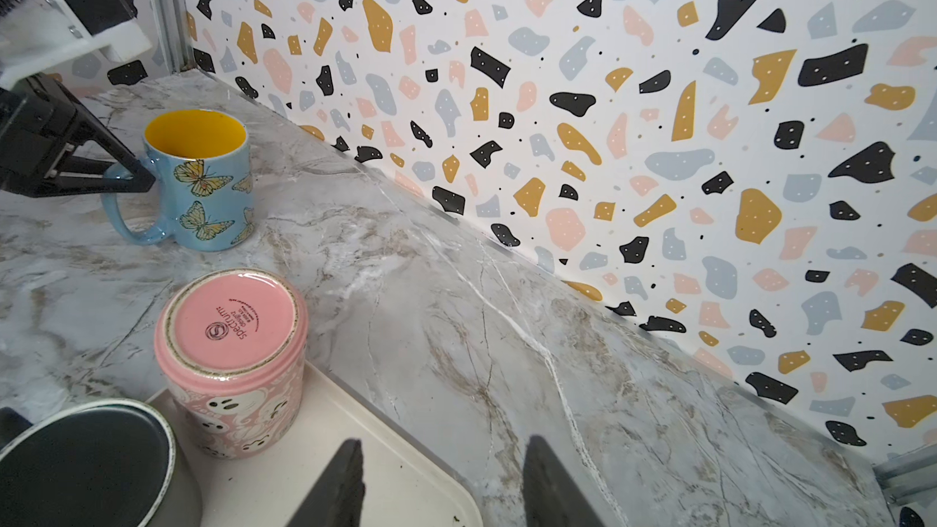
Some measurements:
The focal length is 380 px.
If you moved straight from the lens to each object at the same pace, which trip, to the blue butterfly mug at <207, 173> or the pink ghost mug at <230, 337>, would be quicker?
the pink ghost mug
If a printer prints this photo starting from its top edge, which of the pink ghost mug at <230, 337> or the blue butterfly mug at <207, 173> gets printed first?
the blue butterfly mug
